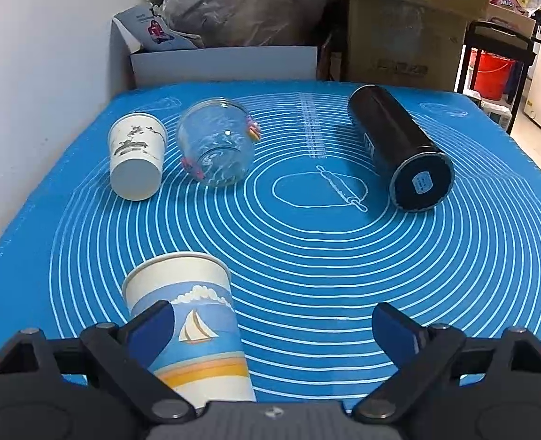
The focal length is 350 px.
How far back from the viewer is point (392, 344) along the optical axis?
0.117 meters

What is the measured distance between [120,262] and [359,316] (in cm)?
19.4

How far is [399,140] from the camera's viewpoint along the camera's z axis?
305mm

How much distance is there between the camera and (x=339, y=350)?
21.3 centimetres

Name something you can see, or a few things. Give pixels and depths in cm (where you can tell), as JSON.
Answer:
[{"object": "white paper cup", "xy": [135, 156], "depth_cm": 30.2}, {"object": "clear glass jar", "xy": [218, 149]}, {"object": "black cylindrical flask", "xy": [401, 151], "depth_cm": 29.4}, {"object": "blue silicone mat", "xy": [321, 255], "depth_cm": 27.8}, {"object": "printed paper cup", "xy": [192, 330]}]

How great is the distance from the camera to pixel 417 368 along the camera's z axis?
72 mm

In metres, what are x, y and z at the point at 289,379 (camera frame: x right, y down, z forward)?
(0.011, 0.097, 0.199)

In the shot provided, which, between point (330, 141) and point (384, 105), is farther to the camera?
point (330, 141)

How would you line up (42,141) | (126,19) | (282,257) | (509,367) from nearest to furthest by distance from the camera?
(509,367), (282,257), (42,141), (126,19)

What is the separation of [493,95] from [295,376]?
243.8 centimetres

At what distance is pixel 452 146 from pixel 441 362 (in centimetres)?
42.4

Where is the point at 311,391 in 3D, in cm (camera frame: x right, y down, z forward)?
(2.4, 10.3, 19.2)

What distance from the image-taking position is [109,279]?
0.847 ft

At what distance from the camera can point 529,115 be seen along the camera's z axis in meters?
1.719

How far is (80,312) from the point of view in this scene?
9.13 inches

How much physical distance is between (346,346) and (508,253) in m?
0.188

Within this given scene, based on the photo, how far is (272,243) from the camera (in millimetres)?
290
